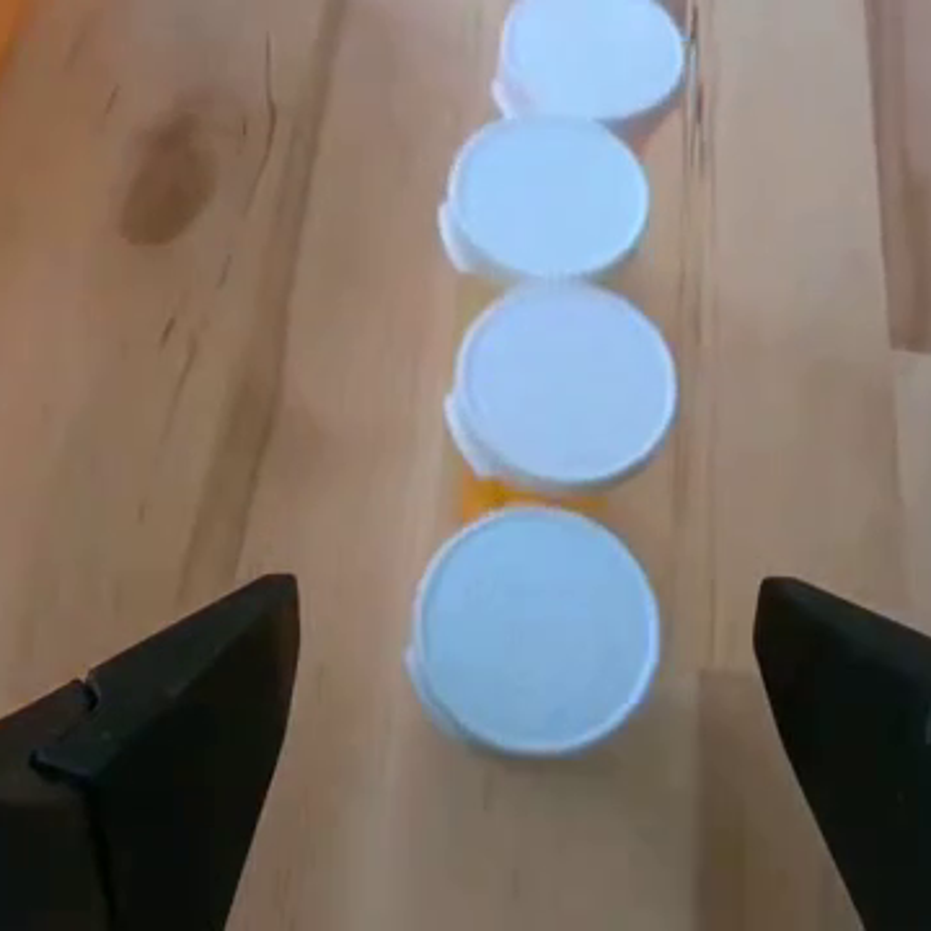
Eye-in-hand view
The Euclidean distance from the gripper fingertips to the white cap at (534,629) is 2.1 centimetres.
